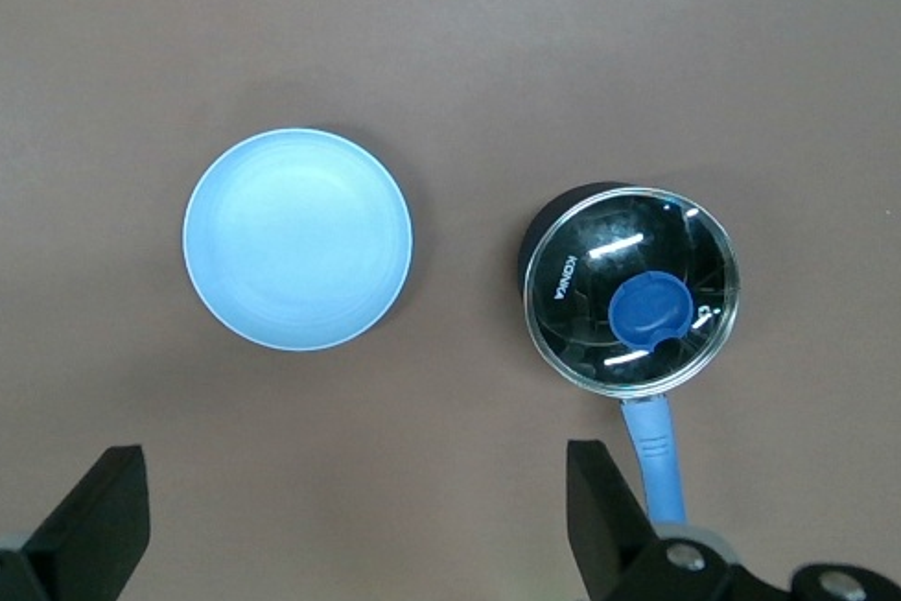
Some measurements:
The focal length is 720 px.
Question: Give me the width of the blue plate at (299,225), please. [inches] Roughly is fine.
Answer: Roughly 8 inches

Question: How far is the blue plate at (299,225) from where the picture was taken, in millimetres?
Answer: Roughly 641 millimetres

